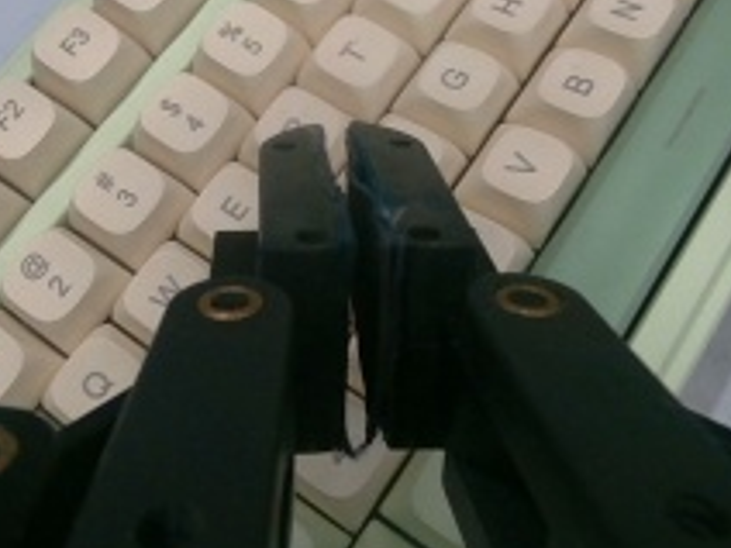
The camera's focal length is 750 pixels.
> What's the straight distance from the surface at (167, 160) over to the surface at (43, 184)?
2.5 cm
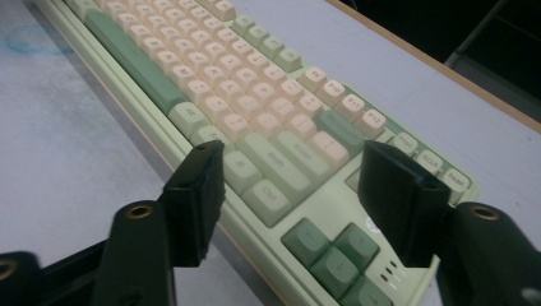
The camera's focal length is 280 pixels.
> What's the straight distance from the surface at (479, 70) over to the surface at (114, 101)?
166.0 cm
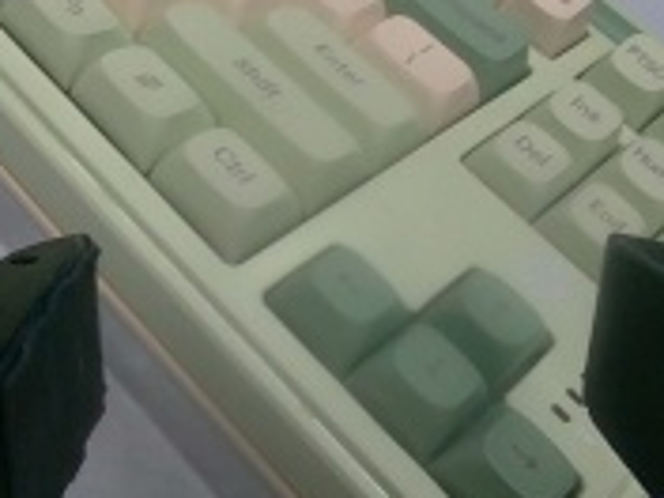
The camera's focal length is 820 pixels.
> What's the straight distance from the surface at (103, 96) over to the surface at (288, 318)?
5.3 cm
